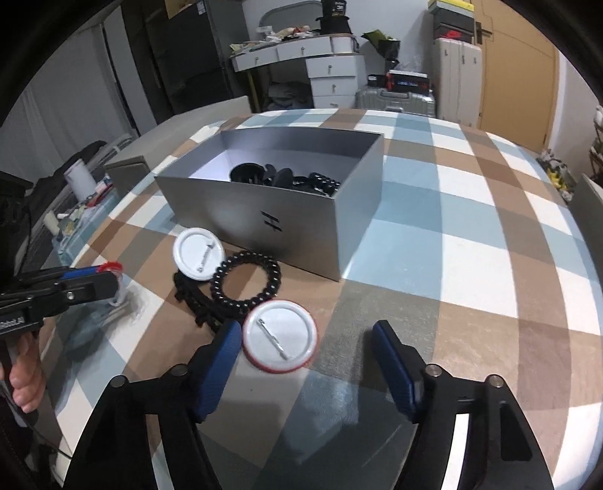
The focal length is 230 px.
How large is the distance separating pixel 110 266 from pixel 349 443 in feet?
0.611

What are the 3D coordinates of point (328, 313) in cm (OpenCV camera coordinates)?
(1.2, 3.1, 13.6)

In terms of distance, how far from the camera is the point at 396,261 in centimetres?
15.3

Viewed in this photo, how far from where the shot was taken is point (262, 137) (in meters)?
0.203

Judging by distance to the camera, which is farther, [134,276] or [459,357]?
[134,276]

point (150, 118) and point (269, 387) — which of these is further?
point (150, 118)

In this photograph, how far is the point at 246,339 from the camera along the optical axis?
0.119 meters

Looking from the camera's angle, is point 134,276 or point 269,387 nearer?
point 269,387

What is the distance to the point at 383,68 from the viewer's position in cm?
126.6

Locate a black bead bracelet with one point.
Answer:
(246,280)

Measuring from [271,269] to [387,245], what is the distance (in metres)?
0.085

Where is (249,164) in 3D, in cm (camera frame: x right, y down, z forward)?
(-5.0, -8.4, 18.4)

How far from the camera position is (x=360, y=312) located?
0.133m

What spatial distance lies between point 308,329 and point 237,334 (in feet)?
0.130

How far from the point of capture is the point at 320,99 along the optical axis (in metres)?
1.377

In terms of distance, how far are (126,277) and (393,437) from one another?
0.858 feet

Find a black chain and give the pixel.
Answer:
(196, 307)

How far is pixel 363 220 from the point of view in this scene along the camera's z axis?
15.6 cm

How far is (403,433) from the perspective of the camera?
0.278 ft
